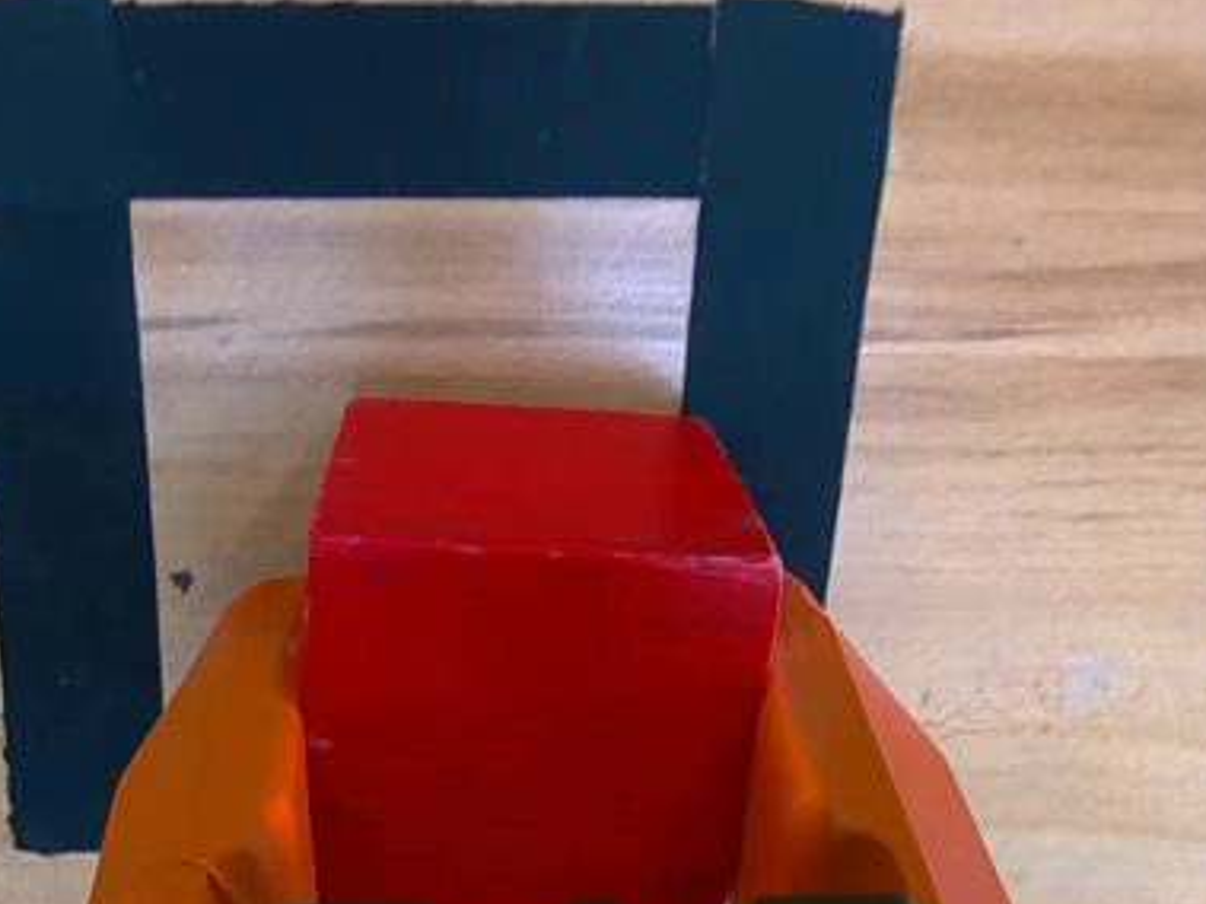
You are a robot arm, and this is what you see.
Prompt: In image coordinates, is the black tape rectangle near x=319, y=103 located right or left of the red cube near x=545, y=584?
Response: left

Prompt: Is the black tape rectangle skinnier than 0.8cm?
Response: no

